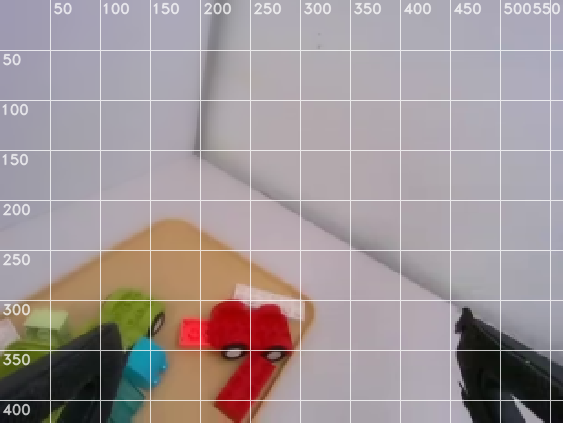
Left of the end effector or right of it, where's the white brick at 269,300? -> From what I can see, left.
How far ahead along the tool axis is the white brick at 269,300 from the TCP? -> The white brick at 269,300 is 11.3 in ahead.
